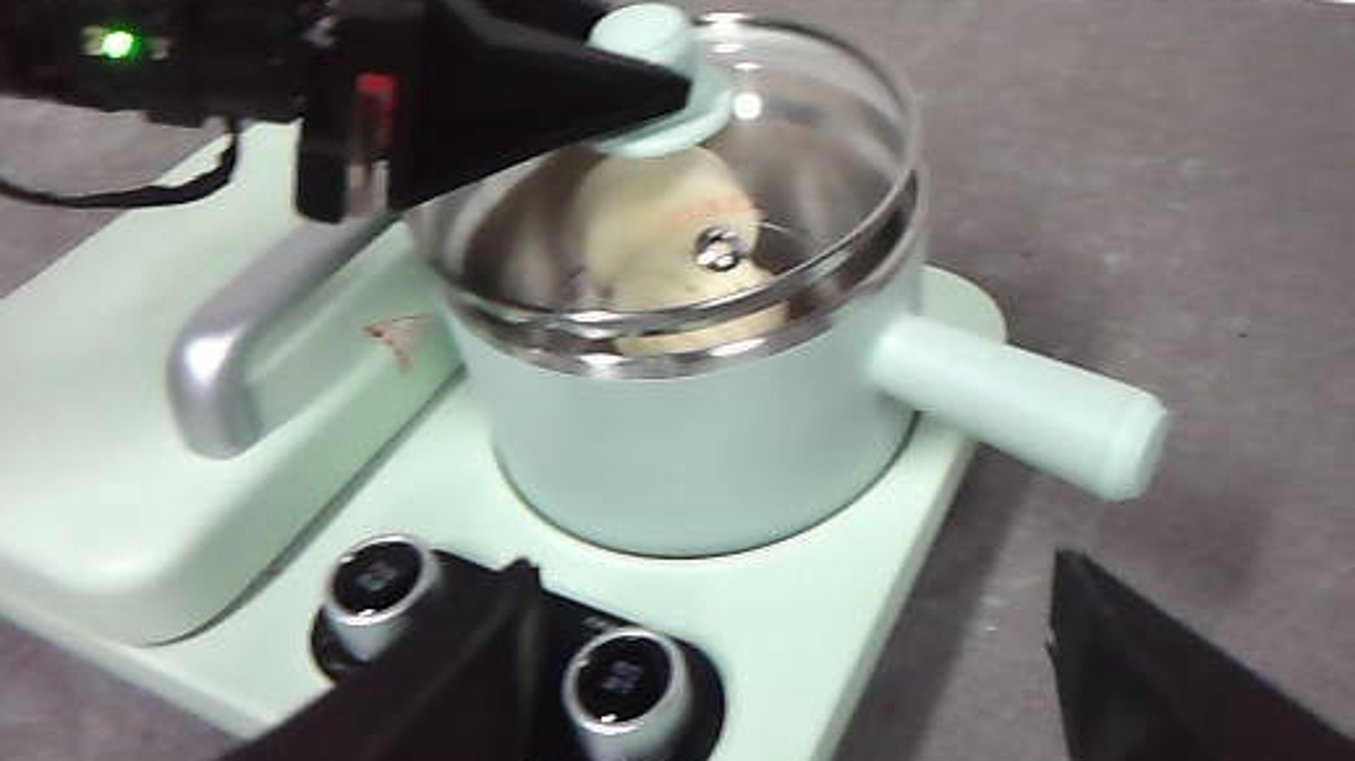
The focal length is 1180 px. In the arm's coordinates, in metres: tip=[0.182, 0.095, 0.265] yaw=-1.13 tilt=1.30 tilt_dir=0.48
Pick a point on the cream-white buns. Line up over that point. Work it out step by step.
Cream-white buns: at (673, 234)
Spot straight below the gripper: below the image
Gap right in the image ~ -0.046 m
Gap up in the image ~ 0.209 m
Image right, in the arm's axes = (cos(yaw), sin(yaw)) = (cos(-1.13), sin(-1.13)) = (0.427, -0.904)
Image up, in the arm's axes = (-sin(yaw), cos(yaw)) = (0.904, 0.427)
Move = gap right * image right + gap up * image up = -0.046 * (0.427, -0.904) + 0.209 * (0.904, 0.427) = (0.169, 0.131) m
Target = tip + move = (0.182, 0.095) + (0.169, 0.131) = (0.351, 0.226) m
Length of the move = sqrt(0.169**2 + 0.131**2) = 0.214 m
Lined up already (within 0.02 m)? 0.214 >= 0.02, so no
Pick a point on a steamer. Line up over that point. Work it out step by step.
Steamer: at (678, 432)
Spot straight below the gripper: below the image
Gap right in the image ~ -0.048 m
Gap up in the image ~ 0.163 m
Image right, in the arm's axes = (cos(yaw), sin(yaw)) = (cos(-1.13), sin(-1.13)) = (0.427, -0.904)
Image up, in the arm's axes = (-sin(yaw), cos(yaw)) = (0.904, 0.427)
Move = gap right * image right + gap up * image up = -0.048 * (0.427, -0.904) + 0.163 * (0.904, 0.427) = (0.127, 0.113) m
Target = tip + move = (0.182, 0.095) + (0.127, 0.113) = (0.309, 0.208) m
Length of the move = sqrt(0.127**2 + 0.113**2) = 0.170 m
Lined up already (within 0.02 m)? 0.170 >= 0.02, so no
